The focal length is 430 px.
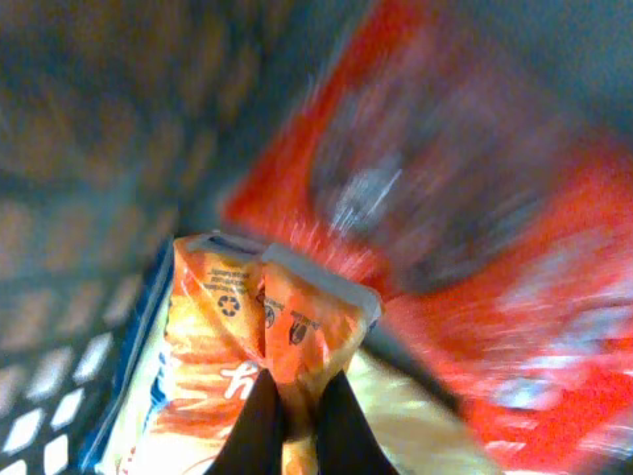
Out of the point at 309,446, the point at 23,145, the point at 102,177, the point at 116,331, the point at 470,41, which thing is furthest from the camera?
the point at 116,331

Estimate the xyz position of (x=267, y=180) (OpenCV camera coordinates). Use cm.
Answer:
(-2.2, -2.5, 18.8)

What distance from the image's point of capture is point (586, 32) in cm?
15.5

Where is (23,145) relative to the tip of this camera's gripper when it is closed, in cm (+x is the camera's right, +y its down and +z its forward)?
(-7.6, -5.9, 1.8)

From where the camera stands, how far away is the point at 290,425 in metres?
0.07

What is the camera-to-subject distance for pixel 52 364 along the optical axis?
0.577ft

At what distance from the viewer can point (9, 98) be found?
0.10m

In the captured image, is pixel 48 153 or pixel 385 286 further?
pixel 385 286

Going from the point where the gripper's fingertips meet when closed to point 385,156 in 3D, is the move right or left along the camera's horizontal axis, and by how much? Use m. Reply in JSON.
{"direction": "right", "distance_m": 0.031}

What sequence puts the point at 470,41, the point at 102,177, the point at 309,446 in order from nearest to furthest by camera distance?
1. the point at 309,446
2. the point at 102,177
3. the point at 470,41

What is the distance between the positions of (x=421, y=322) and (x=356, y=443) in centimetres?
11.9

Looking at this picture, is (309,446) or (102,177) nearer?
(309,446)

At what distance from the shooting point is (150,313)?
0.658 feet

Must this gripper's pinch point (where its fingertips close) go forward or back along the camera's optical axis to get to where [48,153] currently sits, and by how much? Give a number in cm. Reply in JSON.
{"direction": "forward", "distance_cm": 2.5}

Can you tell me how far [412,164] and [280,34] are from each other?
0.08 metres

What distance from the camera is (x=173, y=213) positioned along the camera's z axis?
185mm

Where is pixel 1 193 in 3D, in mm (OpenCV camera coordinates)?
(-87, -12, 115)

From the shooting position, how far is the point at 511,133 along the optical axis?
0.16 m

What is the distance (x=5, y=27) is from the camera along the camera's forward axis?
9.5 cm

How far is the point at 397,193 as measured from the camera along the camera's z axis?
17.4cm

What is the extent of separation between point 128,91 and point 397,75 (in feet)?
0.33

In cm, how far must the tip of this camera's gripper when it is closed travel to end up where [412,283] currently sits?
9.2

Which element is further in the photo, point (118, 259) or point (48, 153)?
point (118, 259)

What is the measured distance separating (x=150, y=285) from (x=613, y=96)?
203mm

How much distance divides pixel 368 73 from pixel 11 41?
0.399ft

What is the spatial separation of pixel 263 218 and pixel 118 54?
0.09 meters

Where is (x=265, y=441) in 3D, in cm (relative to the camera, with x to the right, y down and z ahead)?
(-0.8, 3.1, 6.6)
